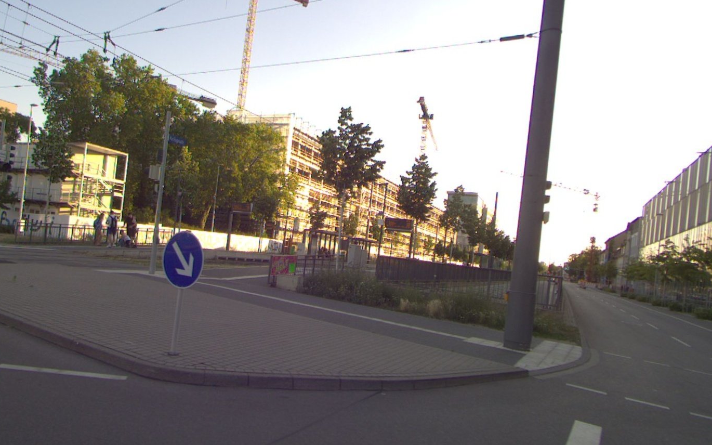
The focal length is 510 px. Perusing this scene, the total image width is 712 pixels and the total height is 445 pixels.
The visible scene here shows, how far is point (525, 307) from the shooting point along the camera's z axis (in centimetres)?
985

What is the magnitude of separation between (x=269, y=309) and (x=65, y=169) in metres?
18.8

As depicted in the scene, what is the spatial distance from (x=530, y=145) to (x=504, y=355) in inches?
151

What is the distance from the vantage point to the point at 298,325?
832cm

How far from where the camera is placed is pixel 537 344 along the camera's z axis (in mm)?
11390

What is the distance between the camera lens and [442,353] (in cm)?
791

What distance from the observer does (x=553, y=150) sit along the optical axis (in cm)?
1015

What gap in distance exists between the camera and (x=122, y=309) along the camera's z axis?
7.47 metres

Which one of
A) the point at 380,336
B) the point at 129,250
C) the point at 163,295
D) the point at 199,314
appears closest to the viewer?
the point at 199,314

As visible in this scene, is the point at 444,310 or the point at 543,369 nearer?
the point at 543,369

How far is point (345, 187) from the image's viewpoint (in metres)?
18.0

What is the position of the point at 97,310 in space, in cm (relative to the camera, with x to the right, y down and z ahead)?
(-379, 124, 714)

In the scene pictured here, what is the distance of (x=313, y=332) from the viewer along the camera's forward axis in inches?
310

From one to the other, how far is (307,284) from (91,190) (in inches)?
1625

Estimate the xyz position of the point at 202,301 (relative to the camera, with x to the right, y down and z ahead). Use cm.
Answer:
(-288, 142, 936)

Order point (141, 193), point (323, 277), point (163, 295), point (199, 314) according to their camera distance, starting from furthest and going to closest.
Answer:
point (141, 193)
point (323, 277)
point (163, 295)
point (199, 314)

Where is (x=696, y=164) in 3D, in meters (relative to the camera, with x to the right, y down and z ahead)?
(41.41, -6.73, 67.84)

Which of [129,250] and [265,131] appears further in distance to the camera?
[265,131]

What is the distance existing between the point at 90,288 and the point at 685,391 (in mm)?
10042

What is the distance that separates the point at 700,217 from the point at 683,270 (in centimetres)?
1736

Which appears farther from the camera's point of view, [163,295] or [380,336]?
[163,295]

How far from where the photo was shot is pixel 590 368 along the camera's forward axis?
9269 mm

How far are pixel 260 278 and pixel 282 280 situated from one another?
7.85 ft
